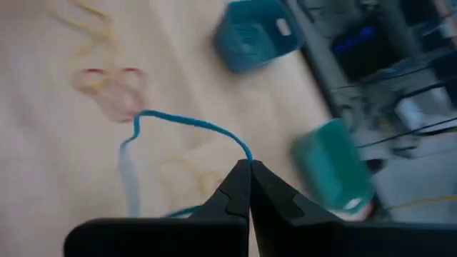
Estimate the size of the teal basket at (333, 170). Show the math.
Physical size ≈ 15.9 cm
Opposite edges: (313, 131), (355, 213)
Apparent size = √((355 − 313)² + (213 − 131)²) = 92 px
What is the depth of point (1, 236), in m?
0.200
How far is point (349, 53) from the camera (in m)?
2.291
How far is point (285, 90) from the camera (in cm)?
46.3
